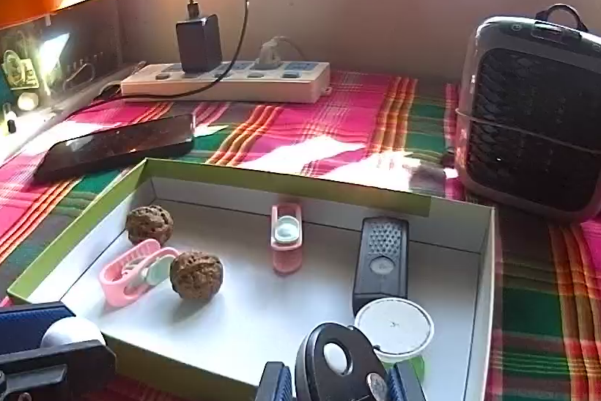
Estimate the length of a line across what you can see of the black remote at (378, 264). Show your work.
True size ≈ 2.6 cm
Edges: (357, 264), (407, 265)
Size in the image = √((407 - 357)² + (265 - 264)²) = 50 px
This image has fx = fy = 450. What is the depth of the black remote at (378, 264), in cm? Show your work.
Depth = focal length × true size / size in the image = 450 × 2.6 / 50 = 23.4 cm
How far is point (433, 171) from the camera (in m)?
0.341
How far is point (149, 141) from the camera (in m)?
0.375
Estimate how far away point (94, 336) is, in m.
0.140
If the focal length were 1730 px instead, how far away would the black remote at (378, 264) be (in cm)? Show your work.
Depth = focal length × true size / size in the image = 1730 × 2.6 / 50 = 90.0 cm
